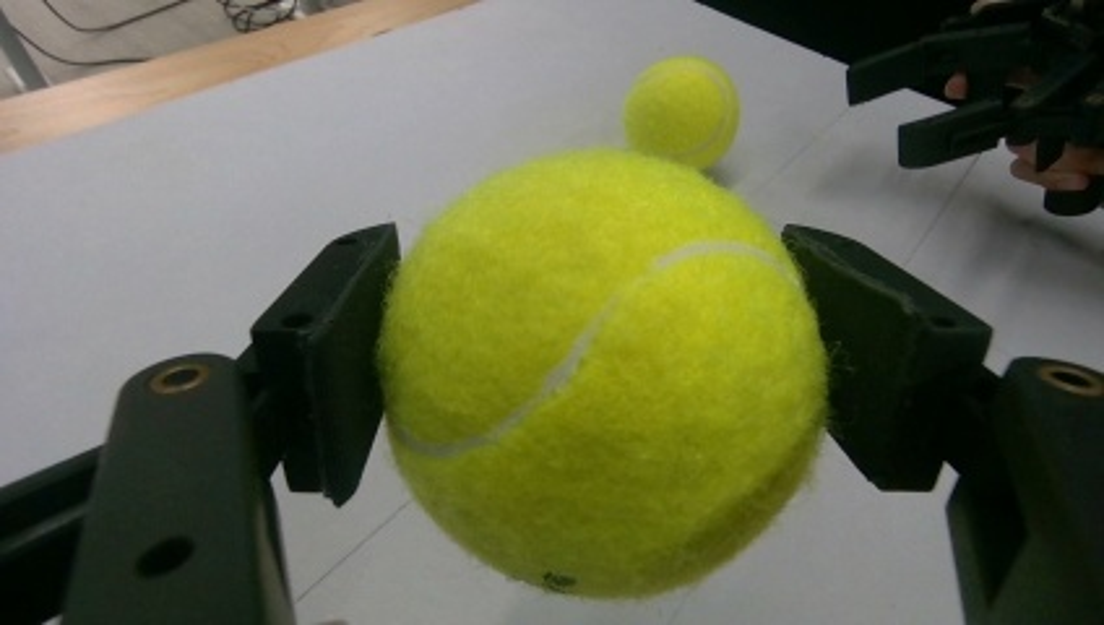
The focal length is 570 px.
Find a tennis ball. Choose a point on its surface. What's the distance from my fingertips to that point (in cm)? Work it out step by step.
Where the fingertips would meet: pixel (576, 287), depth ≈ 10.8 cm
Tennis ball: pixel (602, 373), depth ≈ 6.9 cm
Forward = object depth - fingertip depth = 6.9 - 10.8 = -3.9 cm
Right of the fingertips ≈ 0.2 cm
Down from the fingertips ≈ 1.2 cm
Distance = √(forward² + right² + down²) = √((-3.9)² + 0.2² + 1.2²) = 4.1 cm
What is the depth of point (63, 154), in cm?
30.4
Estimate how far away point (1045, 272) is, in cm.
32.8
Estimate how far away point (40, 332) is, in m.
0.227
